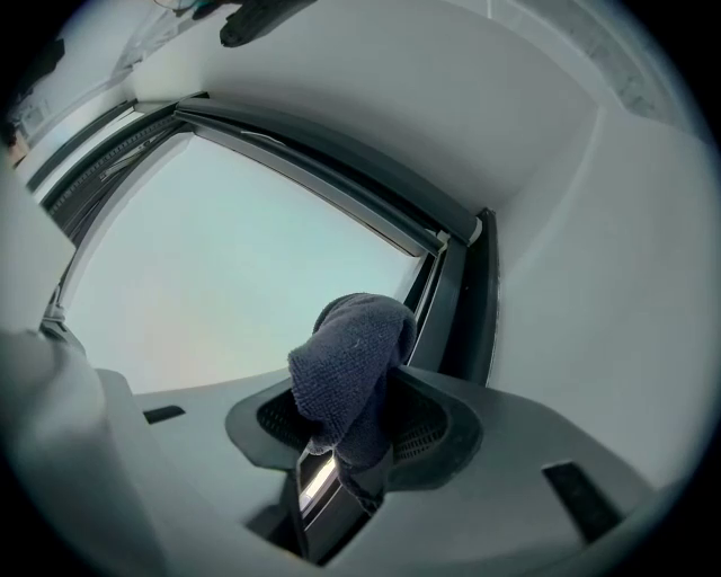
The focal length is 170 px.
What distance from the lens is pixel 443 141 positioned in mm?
223

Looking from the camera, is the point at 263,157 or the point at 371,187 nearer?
the point at 371,187

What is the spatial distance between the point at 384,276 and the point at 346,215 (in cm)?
13.9

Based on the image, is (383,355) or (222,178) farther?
(222,178)

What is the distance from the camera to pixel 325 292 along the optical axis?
27.0 cm

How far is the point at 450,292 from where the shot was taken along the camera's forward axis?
0.175 m

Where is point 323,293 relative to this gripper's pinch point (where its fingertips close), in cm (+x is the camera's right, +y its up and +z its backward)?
(-5.0, 3.9, -16.2)

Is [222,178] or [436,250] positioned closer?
[436,250]

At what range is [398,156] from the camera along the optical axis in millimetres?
277

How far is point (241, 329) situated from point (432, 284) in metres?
0.277

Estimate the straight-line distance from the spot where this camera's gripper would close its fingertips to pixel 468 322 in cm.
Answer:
12.5

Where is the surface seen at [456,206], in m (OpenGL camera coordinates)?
(0.142, 0.114, -0.217)

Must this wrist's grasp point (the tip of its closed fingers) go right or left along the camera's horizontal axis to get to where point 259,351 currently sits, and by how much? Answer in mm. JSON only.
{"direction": "left", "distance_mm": 141}

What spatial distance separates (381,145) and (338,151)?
124 millimetres

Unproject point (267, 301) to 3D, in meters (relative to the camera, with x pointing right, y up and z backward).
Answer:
(-0.144, -0.026, -0.246)

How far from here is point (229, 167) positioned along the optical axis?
29.2 centimetres

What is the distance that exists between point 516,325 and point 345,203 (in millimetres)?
306

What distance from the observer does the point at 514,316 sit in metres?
0.126

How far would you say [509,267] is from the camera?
0.536ft

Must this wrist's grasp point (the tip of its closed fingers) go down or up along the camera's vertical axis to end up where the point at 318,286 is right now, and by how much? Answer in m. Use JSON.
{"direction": "up", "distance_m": 0.050}

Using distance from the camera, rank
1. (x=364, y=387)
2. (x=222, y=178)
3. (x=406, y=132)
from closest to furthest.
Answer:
(x=364, y=387)
(x=406, y=132)
(x=222, y=178)

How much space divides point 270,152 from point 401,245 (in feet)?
0.908

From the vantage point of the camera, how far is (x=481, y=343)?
0.126m

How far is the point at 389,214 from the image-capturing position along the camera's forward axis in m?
0.218

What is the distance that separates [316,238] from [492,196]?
0.333m

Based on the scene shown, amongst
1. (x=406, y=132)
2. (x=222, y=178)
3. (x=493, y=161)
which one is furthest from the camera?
(x=222, y=178)

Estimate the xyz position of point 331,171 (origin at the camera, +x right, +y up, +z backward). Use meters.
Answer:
(-0.039, 0.159, -0.213)
